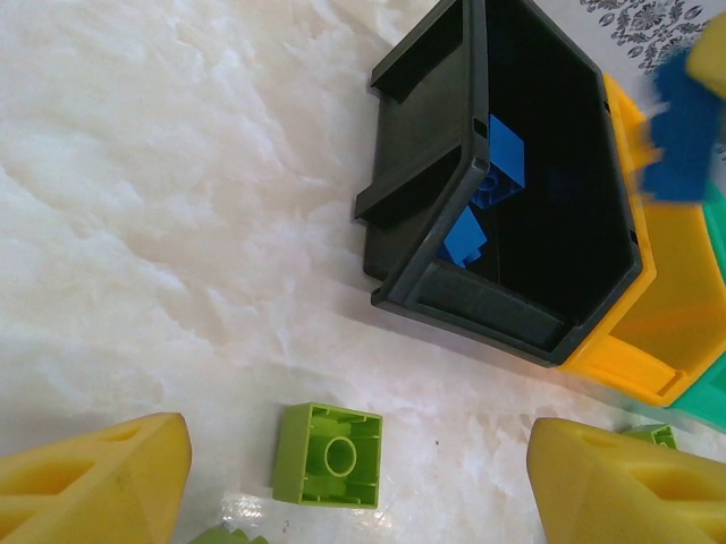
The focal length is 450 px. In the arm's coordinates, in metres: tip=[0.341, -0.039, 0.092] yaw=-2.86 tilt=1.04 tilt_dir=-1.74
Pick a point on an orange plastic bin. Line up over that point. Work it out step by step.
Orange plastic bin: at (669, 329)
Where the gripper would land: (219, 453)
Error right in the picture ≈ 0.280 m
Error up in the picture ≈ 0.086 m
Picture right, in the arm's axes = (cos(yaw), sin(yaw)) = (cos(-2.86), sin(-2.86)) = (-0.961, -0.278)
Picture up, in the arm's axes = (-sin(yaw), cos(yaw)) = (0.278, -0.961)
Move = error right × picture right + error up × picture up = 0.280 × (-0.961, -0.278) + 0.086 × (0.278, -0.961) = (-0.245, -0.160) m
New position = tip + move = (0.341, -0.039) + (-0.245, -0.160) = (0.096, -0.199) m
Length of the move = √((-0.245)² + (-0.160)²) = 0.293 m
Lined up to begin with (within 0.02 m)? 0.293 ≥ 0.02, so no
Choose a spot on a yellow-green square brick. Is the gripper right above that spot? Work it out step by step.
Yellow-green square brick: at (329, 453)
Where the gripper would land: (219, 453)
Error right in the picture ≈ 0.034 m
Error up in the picture ≈ 0.000 m
Picture right, in the arm's axes = (cos(yaw), sin(yaw)) = (cos(-2.86), sin(-2.86)) = (-0.961, -0.278)
Picture up, in the arm's axes = (-sin(yaw), cos(yaw)) = (0.278, -0.961)
Move = error right × picture right + error up × picture up = 0.034 × (-0.961, -0.278) + 0.000 × (0.278, -0.961) = (-0.033, -0.009) m
New position = tip + move = (0.341, -0.039) + (-0.033, -0.009) = (0.308, -0.048) m
Length of the move = √((-0.033)² + (-0.009)²) = 0.034 m
Lined up (within 0.02 m)? 0.034 ≥ 0.02, so no
